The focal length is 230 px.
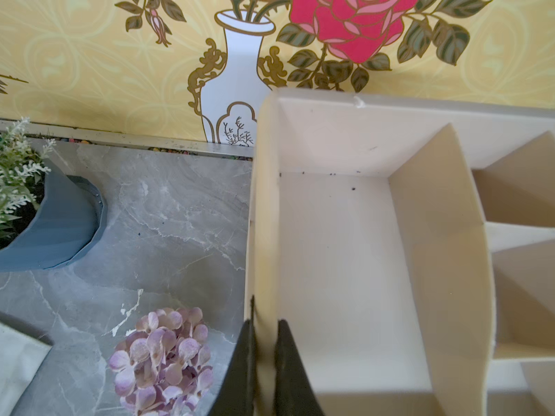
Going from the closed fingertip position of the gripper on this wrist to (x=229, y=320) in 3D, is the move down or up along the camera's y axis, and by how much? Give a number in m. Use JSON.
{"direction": "down", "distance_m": 0.099}

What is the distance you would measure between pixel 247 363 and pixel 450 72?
1.257 feet

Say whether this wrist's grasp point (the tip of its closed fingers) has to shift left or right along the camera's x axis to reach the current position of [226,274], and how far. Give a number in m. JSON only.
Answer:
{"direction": "left", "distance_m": 0.069}

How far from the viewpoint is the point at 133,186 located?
36.4 cm

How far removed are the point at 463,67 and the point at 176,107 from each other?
0.391 metres

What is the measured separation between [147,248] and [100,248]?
0.217 ft

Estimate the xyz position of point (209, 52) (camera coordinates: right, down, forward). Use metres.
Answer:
(-0.083, -0.179, 0.275)

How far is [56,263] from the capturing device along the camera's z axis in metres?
0.285

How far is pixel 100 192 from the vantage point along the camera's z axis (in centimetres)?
35.2

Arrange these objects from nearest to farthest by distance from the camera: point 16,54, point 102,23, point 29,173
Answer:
point 29,173 < point 102,23 < point 16,54

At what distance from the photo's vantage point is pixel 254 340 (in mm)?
87

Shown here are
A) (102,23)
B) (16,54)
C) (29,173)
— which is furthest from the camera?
(16,54)

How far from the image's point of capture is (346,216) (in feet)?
0.681

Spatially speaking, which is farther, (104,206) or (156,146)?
(156,146)

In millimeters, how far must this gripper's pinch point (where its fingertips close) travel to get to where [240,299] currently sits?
255

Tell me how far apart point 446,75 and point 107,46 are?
42.5cm

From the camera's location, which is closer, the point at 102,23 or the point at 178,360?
the point at 178,360

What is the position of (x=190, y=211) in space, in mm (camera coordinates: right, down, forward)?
(-141, 6, 365)

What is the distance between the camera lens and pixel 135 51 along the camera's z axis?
0.273m

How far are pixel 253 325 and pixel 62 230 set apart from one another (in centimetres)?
29.1

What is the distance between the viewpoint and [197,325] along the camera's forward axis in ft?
0.799

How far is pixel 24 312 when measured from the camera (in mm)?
286

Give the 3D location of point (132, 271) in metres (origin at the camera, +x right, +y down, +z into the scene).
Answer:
(-0.209, 0.086, 0.324)

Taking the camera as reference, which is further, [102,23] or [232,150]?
[232,150]

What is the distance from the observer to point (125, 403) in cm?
20.5

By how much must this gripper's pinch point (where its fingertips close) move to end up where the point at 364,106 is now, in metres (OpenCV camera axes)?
(0.058, -0.105, 0.046)

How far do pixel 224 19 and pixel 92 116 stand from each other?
0.292 meters
